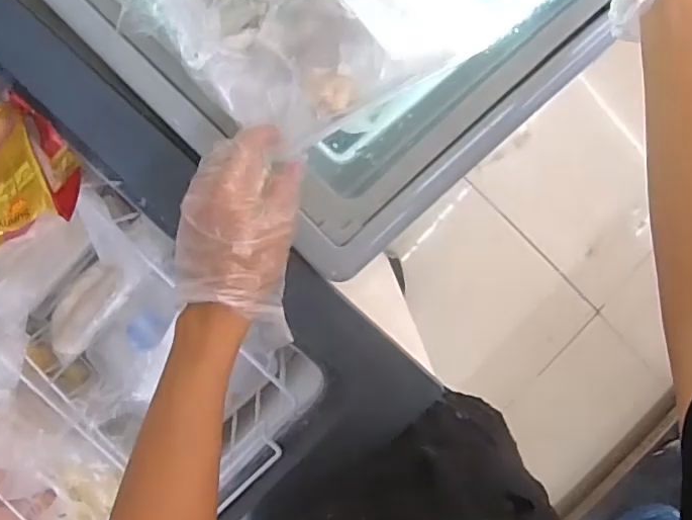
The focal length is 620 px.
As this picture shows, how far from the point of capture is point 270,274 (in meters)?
0.426

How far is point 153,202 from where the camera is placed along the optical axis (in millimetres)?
583

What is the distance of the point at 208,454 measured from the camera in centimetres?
39.2

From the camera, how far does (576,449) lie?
146.8 centimetres

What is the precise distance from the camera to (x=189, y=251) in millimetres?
428

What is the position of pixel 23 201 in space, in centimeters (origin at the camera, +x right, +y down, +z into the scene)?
(-29.9, -5.9, 52.0)

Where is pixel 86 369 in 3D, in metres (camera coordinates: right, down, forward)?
(-0.360, 0.146, 0.800)

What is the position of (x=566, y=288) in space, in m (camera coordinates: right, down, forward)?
(0.527, 0.064, 1.422)

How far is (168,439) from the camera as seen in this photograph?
0.376 meters

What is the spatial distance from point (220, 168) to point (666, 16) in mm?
329

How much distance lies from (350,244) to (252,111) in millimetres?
155

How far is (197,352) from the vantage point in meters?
0.405

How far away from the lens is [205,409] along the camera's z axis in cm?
39.6

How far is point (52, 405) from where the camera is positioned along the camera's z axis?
0.671 meters
